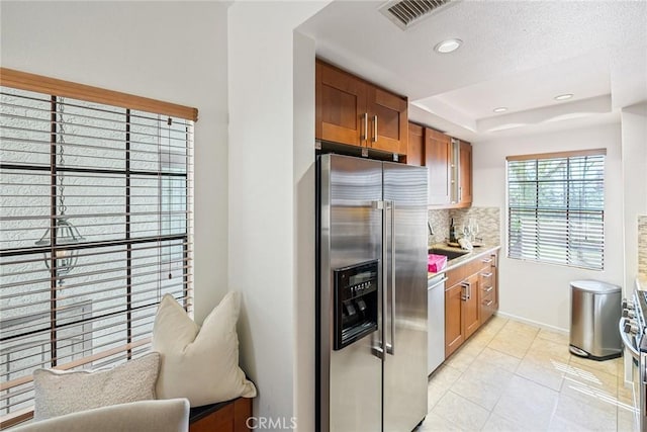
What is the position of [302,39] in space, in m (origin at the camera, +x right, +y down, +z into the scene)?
(-0.10, -0.81, 1.37)

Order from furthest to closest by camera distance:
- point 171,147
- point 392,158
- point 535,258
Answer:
point 535,258, point 392,158, point 171,147

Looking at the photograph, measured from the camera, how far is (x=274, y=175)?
56.7 inches

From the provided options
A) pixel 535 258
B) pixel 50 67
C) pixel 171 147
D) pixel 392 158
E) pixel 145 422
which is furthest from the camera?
pixel 535 258

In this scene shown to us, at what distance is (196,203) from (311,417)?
1.26m

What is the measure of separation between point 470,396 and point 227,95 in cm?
287

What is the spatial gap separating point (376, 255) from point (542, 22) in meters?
1.28

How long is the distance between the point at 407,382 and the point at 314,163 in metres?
1.51

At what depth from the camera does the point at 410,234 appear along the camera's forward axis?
189 centimetres

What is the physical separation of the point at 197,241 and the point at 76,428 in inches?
35.1

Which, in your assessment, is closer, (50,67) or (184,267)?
(50,67)

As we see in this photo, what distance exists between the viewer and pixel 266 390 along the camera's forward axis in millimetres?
1500

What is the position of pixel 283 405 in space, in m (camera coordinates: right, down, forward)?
(-0.19, 0.89, 1.41)

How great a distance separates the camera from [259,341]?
60.4 inches

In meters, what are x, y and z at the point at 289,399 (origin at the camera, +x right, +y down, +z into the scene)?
(-0.16, 0.85, 1.38)

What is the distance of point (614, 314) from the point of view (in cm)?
295

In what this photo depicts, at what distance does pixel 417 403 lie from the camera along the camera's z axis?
2006 millimetres

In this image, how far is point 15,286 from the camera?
118 cm

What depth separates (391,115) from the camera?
80.9 inches

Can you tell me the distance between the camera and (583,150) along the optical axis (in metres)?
3.31

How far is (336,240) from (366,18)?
3.20ft

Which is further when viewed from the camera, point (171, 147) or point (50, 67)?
point (171, 147)

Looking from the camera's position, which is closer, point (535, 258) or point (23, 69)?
point (23, 69)
